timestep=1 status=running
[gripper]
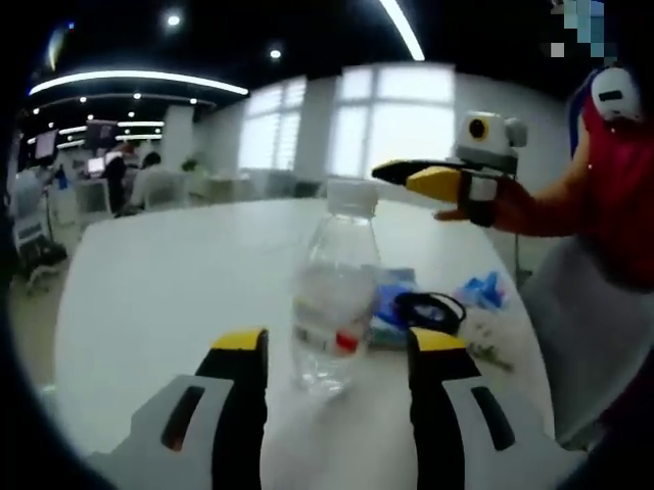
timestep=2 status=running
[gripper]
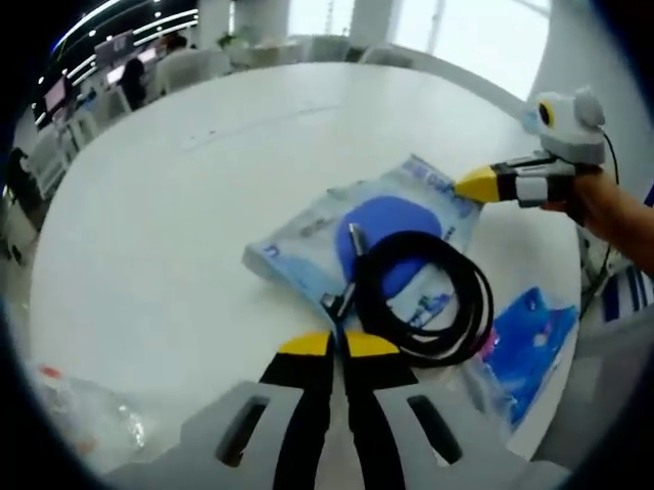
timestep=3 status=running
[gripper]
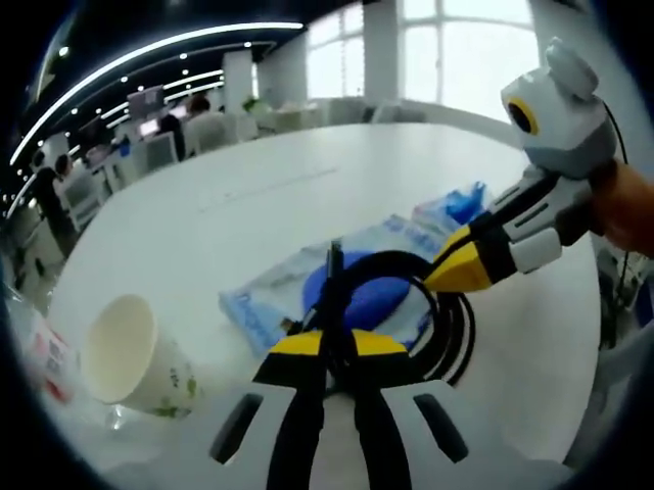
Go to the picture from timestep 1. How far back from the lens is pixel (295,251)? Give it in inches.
About 19.3 inches.
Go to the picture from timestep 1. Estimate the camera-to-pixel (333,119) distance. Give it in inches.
Its depth is about 111.7 inches.
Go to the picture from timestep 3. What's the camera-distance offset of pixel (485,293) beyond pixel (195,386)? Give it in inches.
3.5 inches behind.
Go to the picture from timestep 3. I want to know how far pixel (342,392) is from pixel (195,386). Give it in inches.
About 3.8 inches, straight-line.
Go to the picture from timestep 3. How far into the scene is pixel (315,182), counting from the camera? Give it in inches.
Roughly 15.7 inches from the viewpoint.
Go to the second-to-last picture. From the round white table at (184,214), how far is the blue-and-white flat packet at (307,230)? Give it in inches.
Somewhere around 5.1 inches.
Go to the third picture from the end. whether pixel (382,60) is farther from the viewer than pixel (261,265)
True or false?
true
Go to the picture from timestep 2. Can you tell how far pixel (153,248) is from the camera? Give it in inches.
Its depth is about 5.9 inches.
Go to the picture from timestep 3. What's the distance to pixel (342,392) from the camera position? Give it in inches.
Approximately 4.7 inches.
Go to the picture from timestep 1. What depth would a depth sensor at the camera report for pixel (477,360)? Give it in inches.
About 7.6 inches from the camera.
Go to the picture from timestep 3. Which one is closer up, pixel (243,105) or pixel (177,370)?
Should be pixel (177,370).
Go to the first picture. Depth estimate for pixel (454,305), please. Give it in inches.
Roughly 12.9 inches.
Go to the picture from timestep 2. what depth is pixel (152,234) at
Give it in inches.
Approximately 6.2 inches.
